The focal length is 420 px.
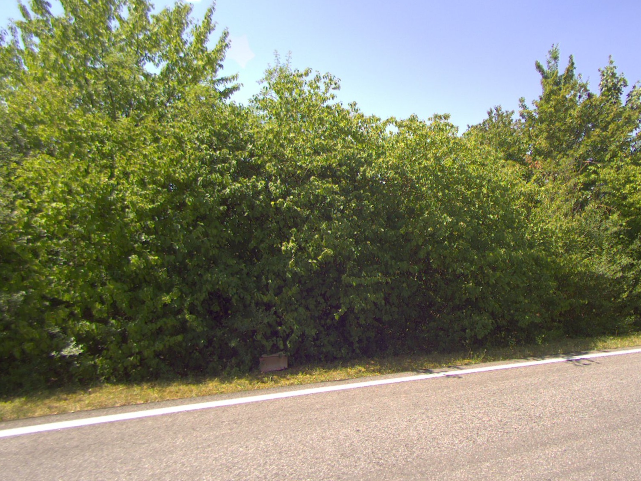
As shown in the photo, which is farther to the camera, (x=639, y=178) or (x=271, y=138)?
(x=639, y=178)

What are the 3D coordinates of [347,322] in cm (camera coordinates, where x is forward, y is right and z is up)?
(721, 47, -136)

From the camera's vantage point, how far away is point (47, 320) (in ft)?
17.3

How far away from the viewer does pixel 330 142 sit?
6.27 meters

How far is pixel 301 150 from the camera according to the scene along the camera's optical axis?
658cm

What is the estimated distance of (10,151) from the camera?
697 centimetres

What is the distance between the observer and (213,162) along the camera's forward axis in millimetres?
6325

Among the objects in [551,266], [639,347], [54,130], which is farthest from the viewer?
[551,266]

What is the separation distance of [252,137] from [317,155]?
1049 mm

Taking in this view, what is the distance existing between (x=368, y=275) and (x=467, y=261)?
2.88 metres

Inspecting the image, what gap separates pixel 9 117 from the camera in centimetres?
755

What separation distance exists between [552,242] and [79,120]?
866cm

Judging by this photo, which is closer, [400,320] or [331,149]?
[331,149]

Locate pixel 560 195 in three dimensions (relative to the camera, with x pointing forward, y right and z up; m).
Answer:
(10.79, 6.36, 1.15)

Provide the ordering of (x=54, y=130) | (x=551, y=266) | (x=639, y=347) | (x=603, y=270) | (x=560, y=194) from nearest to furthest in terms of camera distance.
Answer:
1. (x=54, y=130)
2. (x=639, y=347)
3. (x=551, y=266)
4. (x=603, y=270)
5. (x=560, y=194)

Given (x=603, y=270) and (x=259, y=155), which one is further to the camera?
(x=603, y=270)

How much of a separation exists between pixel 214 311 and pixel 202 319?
3.81 feet

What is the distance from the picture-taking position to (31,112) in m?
6.27

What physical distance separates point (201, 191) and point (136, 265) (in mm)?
1280

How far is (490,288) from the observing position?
26.1ft

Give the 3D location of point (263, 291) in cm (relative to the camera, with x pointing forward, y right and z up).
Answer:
(659, -88, -76)

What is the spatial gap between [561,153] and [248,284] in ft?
38.8

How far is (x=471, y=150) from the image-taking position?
837cm
